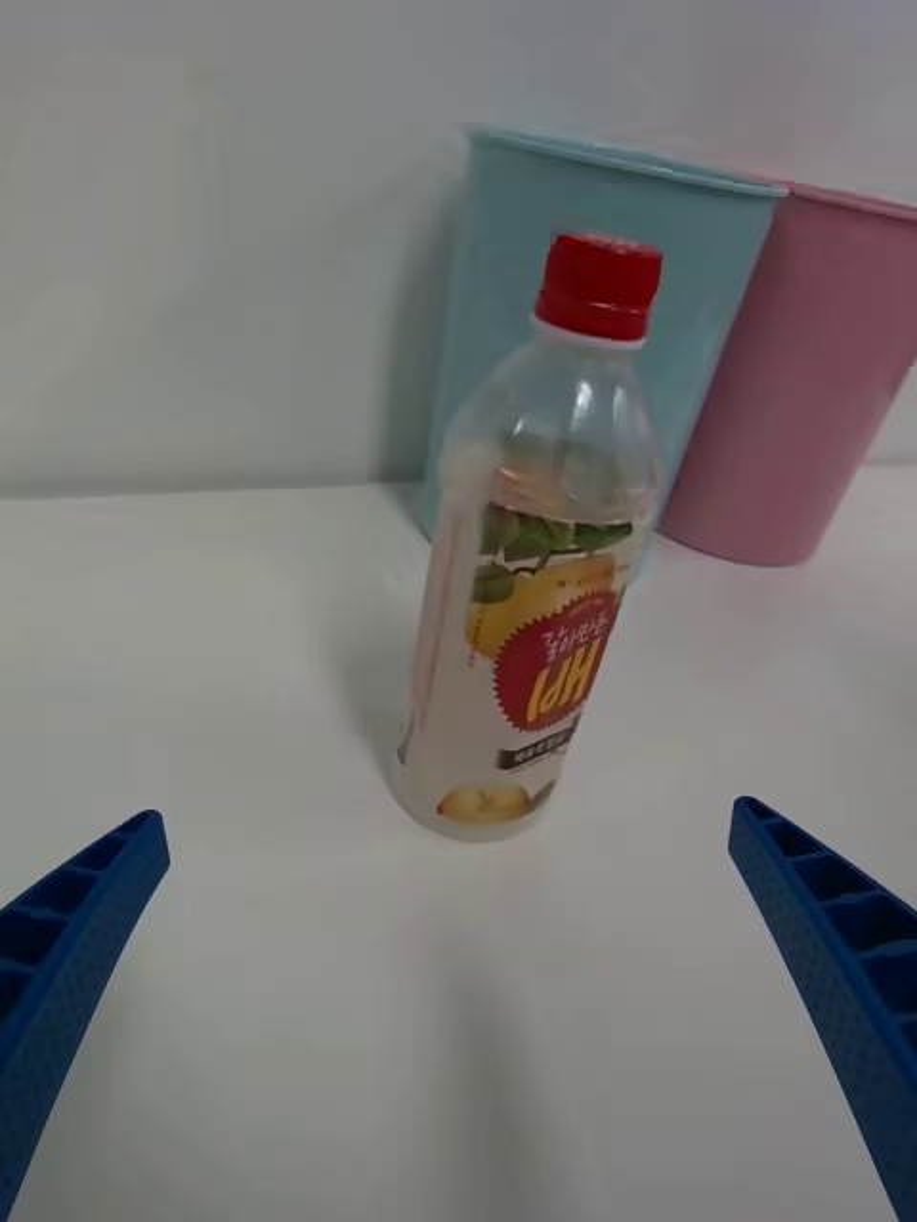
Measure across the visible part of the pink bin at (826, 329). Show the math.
Real size ~ 21.9 cm
Edges: (741, 559), (877, 200)
Apparent size = sqrt((877 - 741)**2 + (559 - 200)**2) = 384 px
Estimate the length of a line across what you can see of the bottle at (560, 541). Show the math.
Real size ~ 6.3 cm
Edges: (441, 524), (639, 553)
Apparent size = sqrt((639 - 441)**2 + (553 - 524)**2) = 200 px
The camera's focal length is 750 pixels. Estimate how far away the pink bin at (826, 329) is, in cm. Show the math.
Distance from the camera = focal length * real size / apparent size = 750 * 21.9 / 384 = 42.8 cm
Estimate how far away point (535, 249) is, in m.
0.345
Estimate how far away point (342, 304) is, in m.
0.456
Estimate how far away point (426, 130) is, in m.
0.418
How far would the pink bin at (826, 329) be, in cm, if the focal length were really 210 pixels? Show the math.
Distance from the camera = focal length * real size / apparent size = 210 * 21.9 / 384 = 12.0 cm
